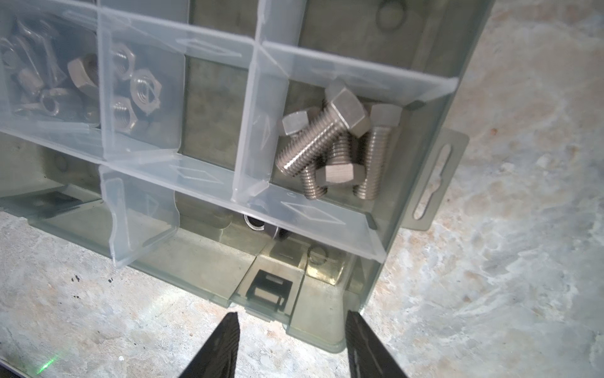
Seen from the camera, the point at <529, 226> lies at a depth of 12.6 centimetres.
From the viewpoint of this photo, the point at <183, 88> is 14.8 centimetres away.
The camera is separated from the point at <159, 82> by 12.9 centimetres.
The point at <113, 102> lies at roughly 10.5 centimetres from the camera.
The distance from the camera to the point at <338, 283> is 16.3 centimetres.
